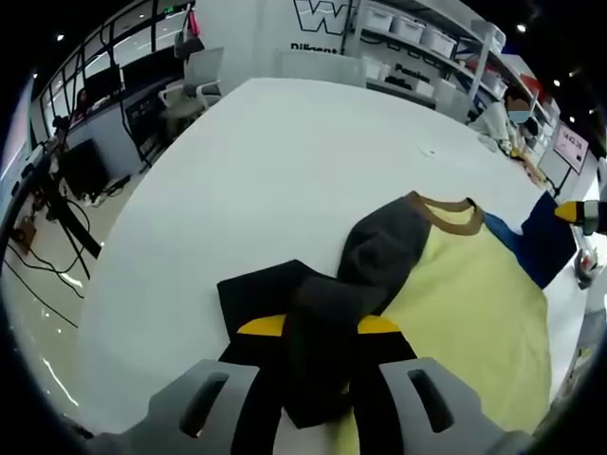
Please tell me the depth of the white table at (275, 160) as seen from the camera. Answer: 24.3 centimeters.
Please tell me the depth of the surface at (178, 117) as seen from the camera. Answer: 115.5 centimeters.
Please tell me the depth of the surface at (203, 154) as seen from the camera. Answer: 24.5 centimeters.
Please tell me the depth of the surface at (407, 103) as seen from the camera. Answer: 67.4 centimeters.
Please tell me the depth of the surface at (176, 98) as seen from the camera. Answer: 126.9 centimeters.
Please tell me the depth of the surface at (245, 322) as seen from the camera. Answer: 10.8 centimeters.
